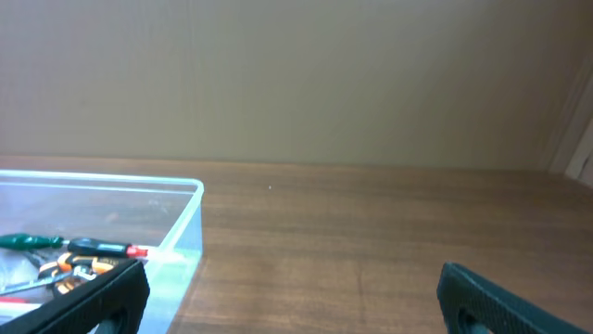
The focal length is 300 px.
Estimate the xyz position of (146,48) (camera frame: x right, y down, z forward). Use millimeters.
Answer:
(-272, -217, 552)

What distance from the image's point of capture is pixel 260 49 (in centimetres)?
54.5

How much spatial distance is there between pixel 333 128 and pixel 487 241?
0.324 m

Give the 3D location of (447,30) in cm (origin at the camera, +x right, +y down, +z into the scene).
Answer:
(27.0, -23.7, 52.2)

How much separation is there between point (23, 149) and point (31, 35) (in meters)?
0.254

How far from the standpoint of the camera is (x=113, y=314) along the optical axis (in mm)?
78

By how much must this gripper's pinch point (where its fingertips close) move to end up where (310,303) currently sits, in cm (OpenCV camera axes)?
(1.8, 11.1, 22.2)

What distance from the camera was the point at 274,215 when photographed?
1.517ft

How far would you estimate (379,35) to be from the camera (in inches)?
20.79

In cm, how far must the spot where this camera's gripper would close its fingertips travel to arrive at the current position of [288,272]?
27.8

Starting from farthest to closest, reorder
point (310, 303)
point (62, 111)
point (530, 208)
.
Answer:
point (62, 111) > point (530, 208) > point (310, 303)

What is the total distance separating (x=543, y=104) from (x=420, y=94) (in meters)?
0.240

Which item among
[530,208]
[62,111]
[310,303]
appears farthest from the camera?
[62,111]

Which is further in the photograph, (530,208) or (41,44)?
(41,44)

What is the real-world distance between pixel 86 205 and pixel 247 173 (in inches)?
11.08

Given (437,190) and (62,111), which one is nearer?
(437,190)

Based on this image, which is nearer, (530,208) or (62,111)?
(530,208)

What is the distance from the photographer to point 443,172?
0.626 m

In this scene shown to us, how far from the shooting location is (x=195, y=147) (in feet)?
2.082

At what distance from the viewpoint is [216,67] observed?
0.562 meters

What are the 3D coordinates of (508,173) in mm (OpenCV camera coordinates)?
(454, 15, 631)

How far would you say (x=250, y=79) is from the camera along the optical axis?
0.569 meters

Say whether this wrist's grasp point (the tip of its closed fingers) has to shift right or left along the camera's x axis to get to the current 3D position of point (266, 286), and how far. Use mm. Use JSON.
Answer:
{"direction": "left", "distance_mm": 31}

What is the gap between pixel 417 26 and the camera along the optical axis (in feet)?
1.706

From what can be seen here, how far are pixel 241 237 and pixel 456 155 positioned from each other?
18.73 inches

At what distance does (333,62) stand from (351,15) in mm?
83

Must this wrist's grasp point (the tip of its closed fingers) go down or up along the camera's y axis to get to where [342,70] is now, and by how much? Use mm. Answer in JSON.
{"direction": "up", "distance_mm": 212}
